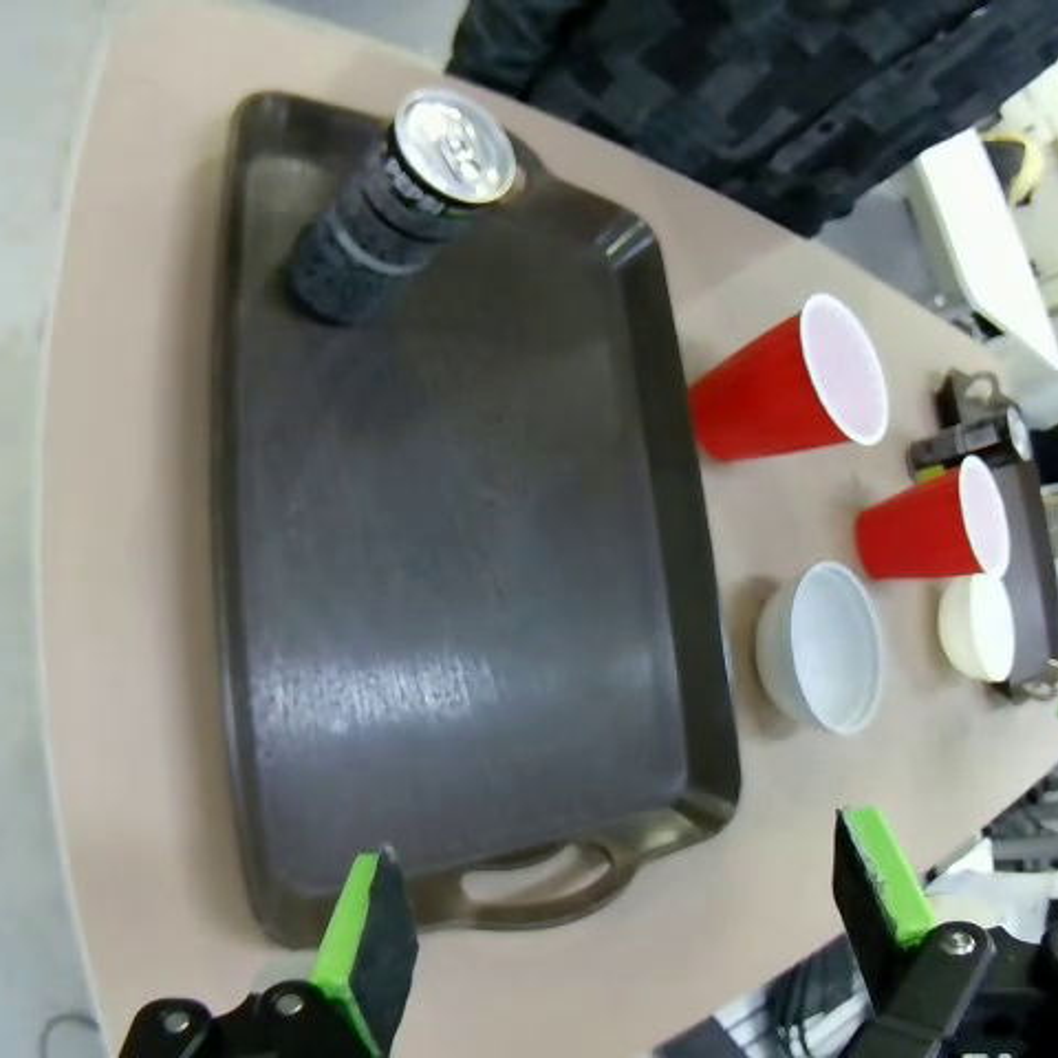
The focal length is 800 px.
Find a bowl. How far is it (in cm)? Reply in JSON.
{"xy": [818, 629], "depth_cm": 52.5}
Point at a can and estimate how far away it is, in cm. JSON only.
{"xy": [441, 164], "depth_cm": 27.5}
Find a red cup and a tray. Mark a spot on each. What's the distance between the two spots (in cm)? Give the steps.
Red cup: at (805, 386), depth ≈ 43.8 cm
Tray: at (472, 638), depth ≈ 38.4 cm
Difference across the image ≈ 22.7 cm
Depth difference = 43.8 - 38.4 = 5.4 cm
Distance = √(difference across the image² + depth difference²) = √(22.7² + 5.4²) = 23.3 cm
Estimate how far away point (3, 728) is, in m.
0.767
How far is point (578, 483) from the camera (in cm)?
44.6
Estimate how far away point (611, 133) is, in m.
0.588
